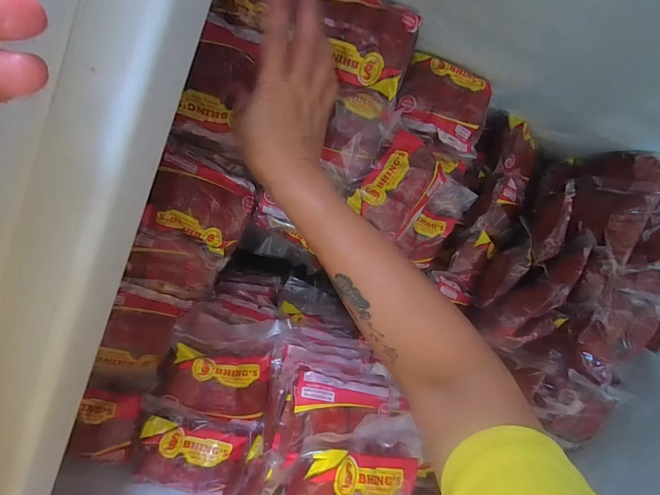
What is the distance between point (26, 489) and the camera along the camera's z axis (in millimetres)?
221

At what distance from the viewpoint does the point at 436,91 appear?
40.6 cm

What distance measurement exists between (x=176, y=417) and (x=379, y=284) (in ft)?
0.96

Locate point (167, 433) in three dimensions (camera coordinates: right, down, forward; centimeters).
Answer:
(-18.0, 20.7, 36.2)

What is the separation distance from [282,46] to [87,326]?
25.0 cm

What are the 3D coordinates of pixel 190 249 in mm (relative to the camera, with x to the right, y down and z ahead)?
(-174, 2, 406)

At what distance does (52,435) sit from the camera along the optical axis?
22.7 centimetres

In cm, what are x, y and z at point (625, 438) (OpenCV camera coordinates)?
(53.8, 34.7, 59.4)

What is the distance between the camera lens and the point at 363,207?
0.37 m

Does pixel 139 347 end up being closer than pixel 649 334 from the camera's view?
Yes

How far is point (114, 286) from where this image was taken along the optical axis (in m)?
0.23

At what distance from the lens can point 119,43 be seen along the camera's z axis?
176mm

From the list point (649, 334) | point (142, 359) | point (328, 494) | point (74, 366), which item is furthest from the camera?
point (649, 334)

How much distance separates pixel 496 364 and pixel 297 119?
24.6cm

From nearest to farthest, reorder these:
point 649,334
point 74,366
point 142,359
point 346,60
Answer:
point 74,366 < point 346,60 < point 142,359 < point 649,334

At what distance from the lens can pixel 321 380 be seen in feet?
1.12

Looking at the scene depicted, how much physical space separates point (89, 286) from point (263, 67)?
20.3 cm

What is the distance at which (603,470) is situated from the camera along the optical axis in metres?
0.60

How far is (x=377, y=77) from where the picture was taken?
34.9 cm

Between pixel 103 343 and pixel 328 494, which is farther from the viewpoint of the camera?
pixel 103 343

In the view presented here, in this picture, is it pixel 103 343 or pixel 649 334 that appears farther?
pixel 649 334

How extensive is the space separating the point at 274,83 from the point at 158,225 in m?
0.22

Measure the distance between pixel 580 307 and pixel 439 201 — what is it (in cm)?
25.1
